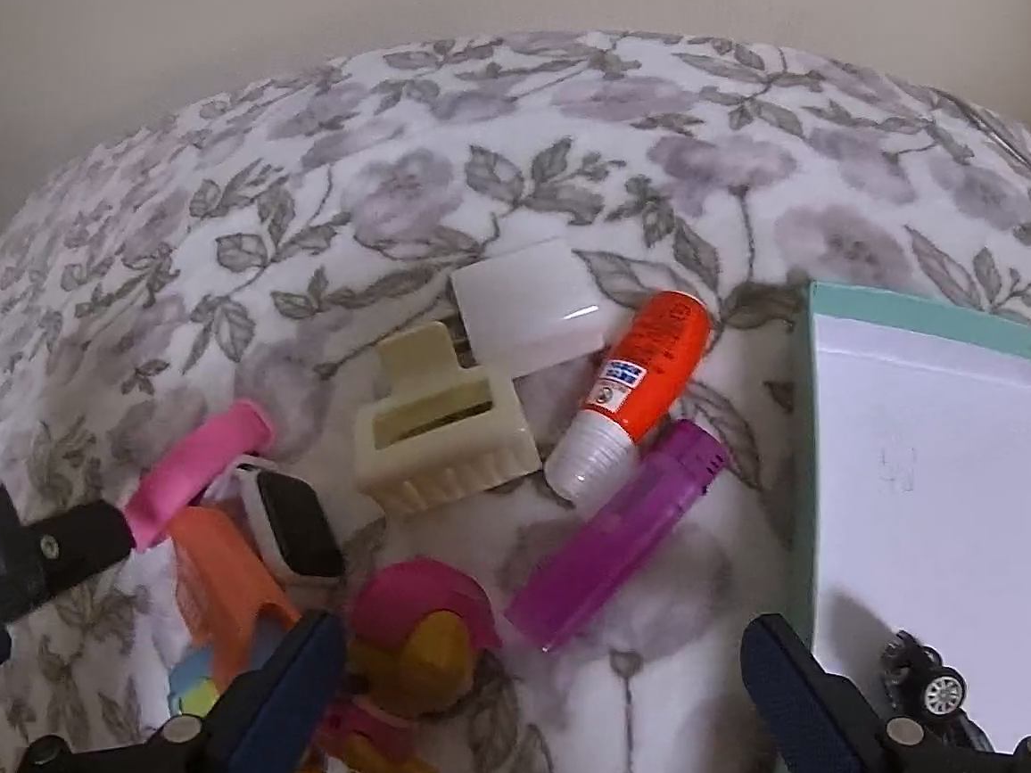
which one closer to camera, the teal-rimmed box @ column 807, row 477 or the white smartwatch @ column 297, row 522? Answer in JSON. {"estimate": "teal-rimmed box"}
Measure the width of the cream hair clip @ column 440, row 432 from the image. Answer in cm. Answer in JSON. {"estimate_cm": 5.0}
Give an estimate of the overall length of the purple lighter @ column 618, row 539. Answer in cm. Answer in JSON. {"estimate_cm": 8.0}
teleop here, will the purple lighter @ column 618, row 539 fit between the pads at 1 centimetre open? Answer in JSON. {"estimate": false}
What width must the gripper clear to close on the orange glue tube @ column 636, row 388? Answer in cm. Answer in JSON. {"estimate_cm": 2.4}
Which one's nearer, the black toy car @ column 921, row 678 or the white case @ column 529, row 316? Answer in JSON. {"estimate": "black toy car"}
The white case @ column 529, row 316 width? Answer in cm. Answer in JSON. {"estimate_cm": 4.4}
